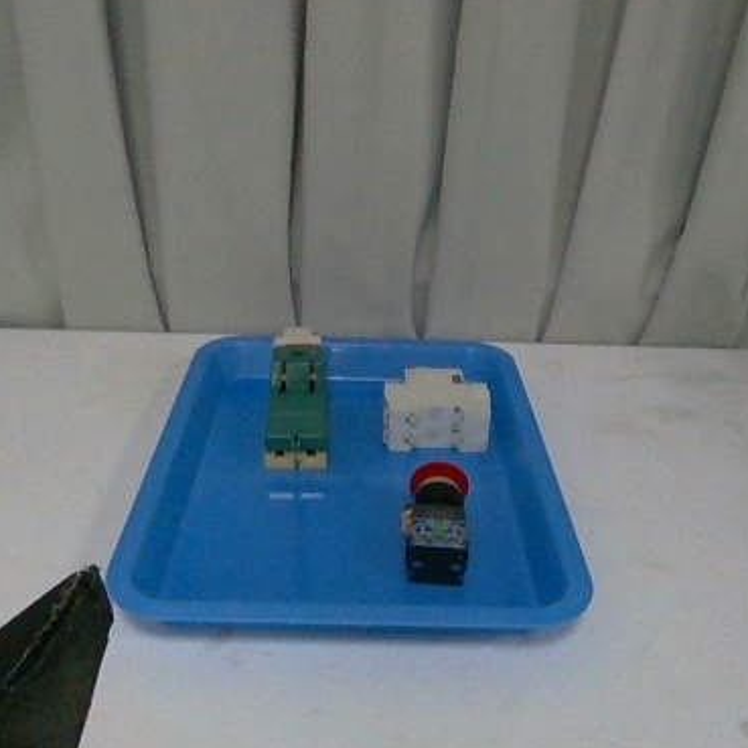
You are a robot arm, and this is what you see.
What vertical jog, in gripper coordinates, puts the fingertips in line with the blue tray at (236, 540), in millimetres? 257 mm down.
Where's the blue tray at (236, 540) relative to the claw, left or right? Left.
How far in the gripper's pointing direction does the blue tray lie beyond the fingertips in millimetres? 324 mm.
